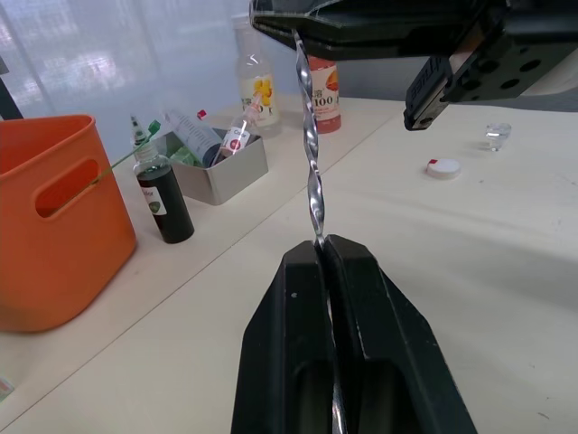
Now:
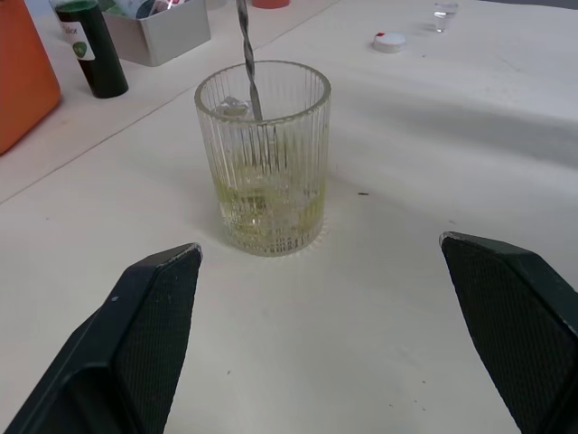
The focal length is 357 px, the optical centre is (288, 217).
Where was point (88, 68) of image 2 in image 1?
[160, 218]
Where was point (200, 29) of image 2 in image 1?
[259, 165]
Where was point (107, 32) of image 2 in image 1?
[178, 189]
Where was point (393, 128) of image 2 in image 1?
[459, 278]
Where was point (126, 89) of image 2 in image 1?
[193, 231]
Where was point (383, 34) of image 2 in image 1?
[436, 161]
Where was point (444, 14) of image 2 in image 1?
[498, 135]
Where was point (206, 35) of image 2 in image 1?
[264, 169]
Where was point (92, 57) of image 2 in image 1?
[164, 212]
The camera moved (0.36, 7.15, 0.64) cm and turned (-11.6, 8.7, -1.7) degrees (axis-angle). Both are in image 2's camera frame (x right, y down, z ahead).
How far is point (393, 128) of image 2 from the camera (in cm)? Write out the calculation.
In image 1: (459, 278)
Lens distortion: small
Without the rotation = (459, 278) rotated by (11.6, -8.7, 1.7) degrees = (394, 208)
Shift in y = 208 - 128 = 80 px
Pixels from centre = 208 - 217 = -9 px
Depth = (focal length * move down - pixels from centre * move ahead) / shift = (357 * 7.15 - (-9) * 0.64) / 80 = (2552.55 - (-5.76)) / 80 = 2558.31 / 80 = 32.0 cm
